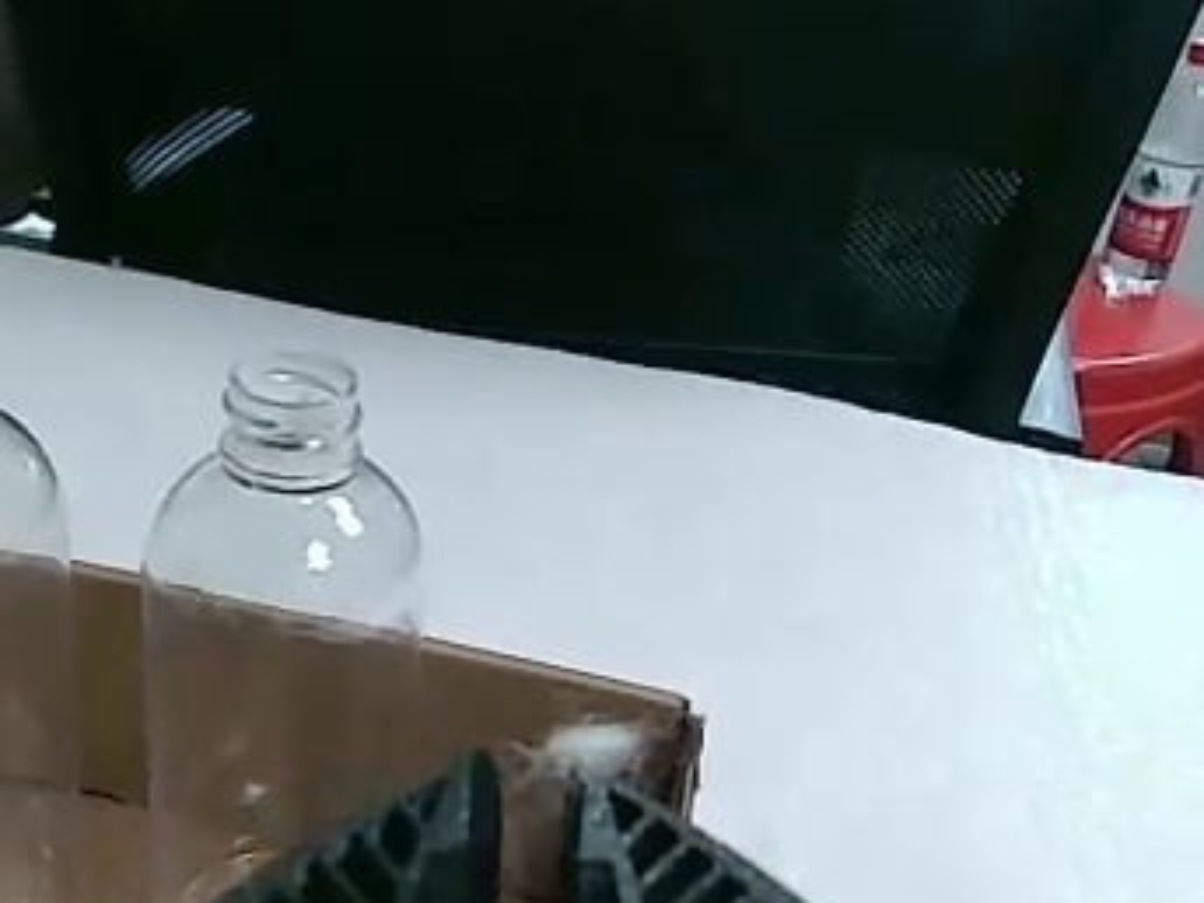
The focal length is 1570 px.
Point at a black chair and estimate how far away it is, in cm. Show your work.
Pixel: (593, 36)
Endpoints: (22, 77), (1167, 77)
Span in pixels = 1167 - 22 = 1145 px
Physical span ≈ 48.5 cm
Distance from the camera = focal length * physical span / span in pixels = 1570 * 48.5 / 1145 = 66.5 cm
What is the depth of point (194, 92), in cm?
68.3
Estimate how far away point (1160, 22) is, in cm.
58.6
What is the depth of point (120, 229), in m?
0.74
